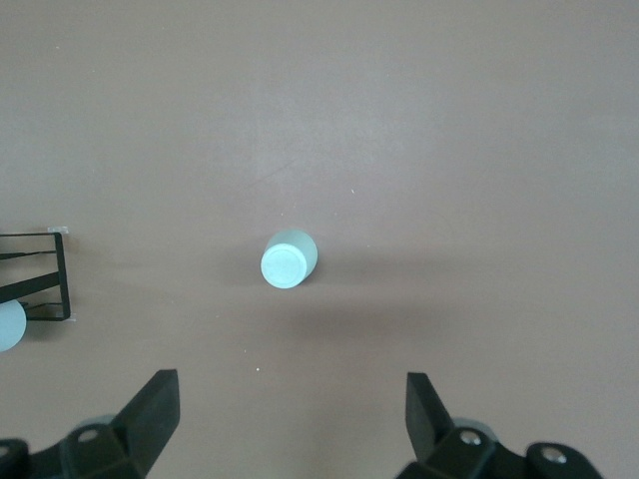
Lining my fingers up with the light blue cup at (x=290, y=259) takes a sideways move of 0.025 m left.
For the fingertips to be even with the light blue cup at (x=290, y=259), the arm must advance 0.308 m.
